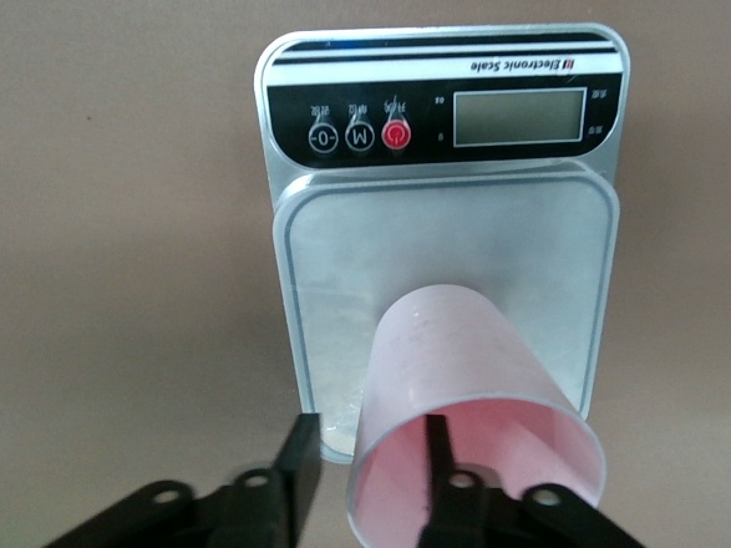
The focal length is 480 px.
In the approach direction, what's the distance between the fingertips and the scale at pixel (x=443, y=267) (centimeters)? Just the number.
4.9

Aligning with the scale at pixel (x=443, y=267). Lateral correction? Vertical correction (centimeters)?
2.8 right, 5.5 up

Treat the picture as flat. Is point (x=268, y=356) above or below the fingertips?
above

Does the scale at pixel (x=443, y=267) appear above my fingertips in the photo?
yes

